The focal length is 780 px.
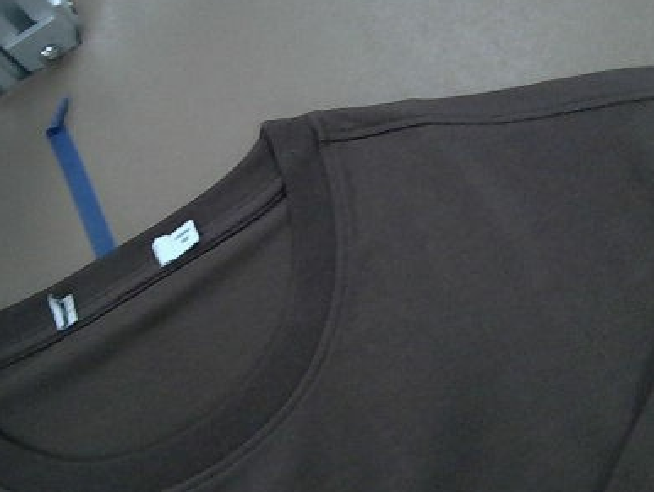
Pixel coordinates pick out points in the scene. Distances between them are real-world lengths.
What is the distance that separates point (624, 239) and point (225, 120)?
162 millimetres

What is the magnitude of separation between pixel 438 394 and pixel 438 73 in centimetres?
12.7

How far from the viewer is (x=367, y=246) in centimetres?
29.7

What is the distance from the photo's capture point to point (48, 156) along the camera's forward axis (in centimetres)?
34.5

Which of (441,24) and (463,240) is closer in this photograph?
(463,240)

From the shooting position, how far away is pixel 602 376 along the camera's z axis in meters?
0.263

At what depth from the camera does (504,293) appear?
279 millimetres

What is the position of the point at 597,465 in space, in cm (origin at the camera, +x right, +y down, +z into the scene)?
(8.5, 7.0, 25.4)

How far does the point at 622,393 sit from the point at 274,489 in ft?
0.397

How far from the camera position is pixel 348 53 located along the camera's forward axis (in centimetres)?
32.7

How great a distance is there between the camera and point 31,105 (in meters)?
0.355

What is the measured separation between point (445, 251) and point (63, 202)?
6.55 inches

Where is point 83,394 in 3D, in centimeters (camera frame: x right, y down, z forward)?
(-9.7, 5.9, 30.4)

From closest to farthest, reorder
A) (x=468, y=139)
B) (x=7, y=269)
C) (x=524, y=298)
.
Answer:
(x=524, y=298), (x=468, y=139), (x=7, y=269)

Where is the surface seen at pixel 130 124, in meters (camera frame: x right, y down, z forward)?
(-0.086, -0.054, 0.340)

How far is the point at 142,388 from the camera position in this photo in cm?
29.9

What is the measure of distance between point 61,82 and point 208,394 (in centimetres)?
16.6

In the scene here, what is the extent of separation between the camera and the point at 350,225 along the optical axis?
30.1 cm

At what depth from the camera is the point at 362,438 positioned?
273 mm

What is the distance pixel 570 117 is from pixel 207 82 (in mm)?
149

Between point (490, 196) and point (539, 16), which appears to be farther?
point (539, 16)

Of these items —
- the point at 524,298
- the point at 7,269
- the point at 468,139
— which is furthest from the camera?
the point at 7,269

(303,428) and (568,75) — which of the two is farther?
(568,75)
